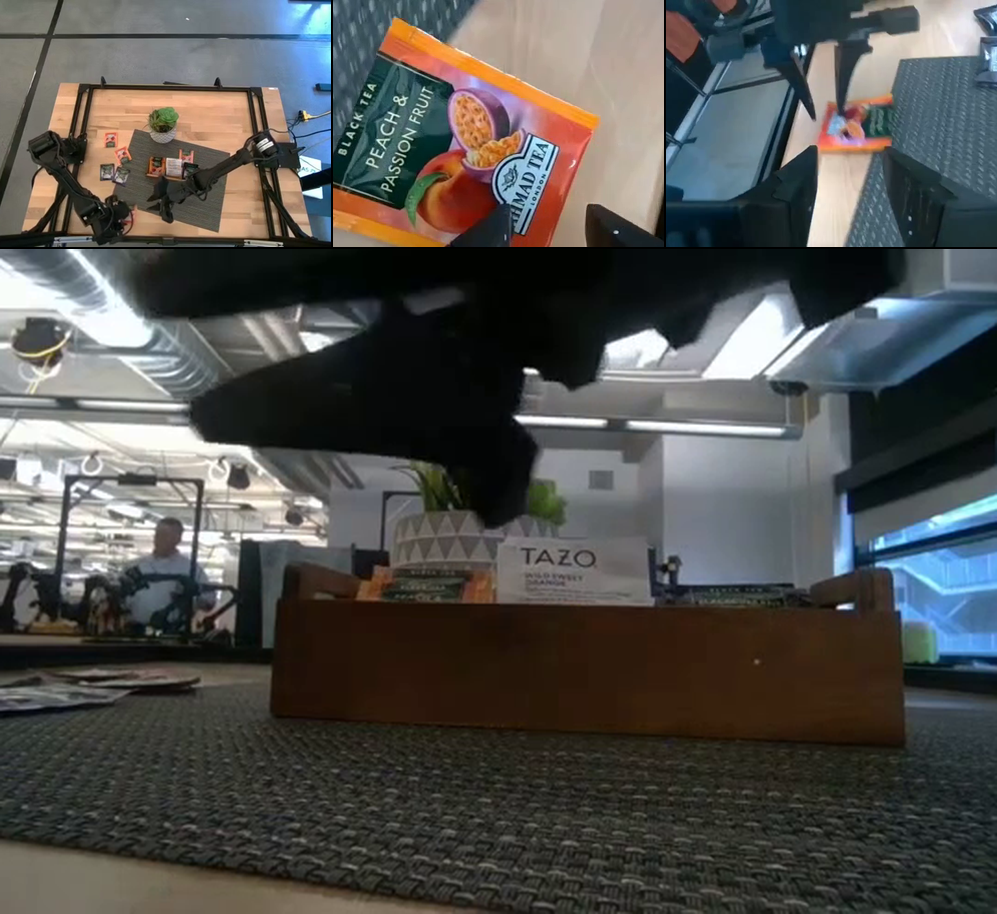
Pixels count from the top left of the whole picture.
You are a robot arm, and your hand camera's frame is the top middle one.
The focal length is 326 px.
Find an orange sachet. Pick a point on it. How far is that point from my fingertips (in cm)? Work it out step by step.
Where the fingertips would meet: pixel (537, 218), depth ≈ 11.0 cm
Orange sachet: pixel (451, 149), depth ≈ 10.7 cm
Ahead = object depth - fingertip depth = 10.7 - 11.0 = -0.3 cm
Right of the fingertips ≈ -2.8 cm
Down from the fingertips ≈ -2.3 cm
Straight-line distance = √(ahead² + right² + down²) = √((-0.3)² + (-2.8)² + (-2.3)²) = 3.6 cm
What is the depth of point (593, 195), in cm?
12.5
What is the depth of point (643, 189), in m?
0.132
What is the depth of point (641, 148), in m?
0.133
